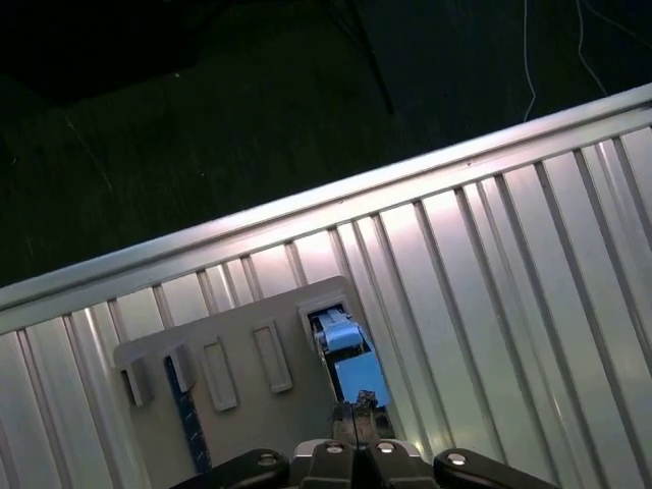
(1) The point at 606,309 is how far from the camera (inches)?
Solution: around 14.2 inches
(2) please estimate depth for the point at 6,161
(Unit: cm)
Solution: around 113.2 centimeters
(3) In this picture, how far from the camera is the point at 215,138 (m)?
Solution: around 1.168 meters
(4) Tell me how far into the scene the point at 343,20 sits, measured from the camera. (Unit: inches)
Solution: around 45.3 inches
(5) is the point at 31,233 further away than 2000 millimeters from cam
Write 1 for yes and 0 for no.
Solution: 0
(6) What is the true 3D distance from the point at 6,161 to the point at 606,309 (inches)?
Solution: around 56.2 inches
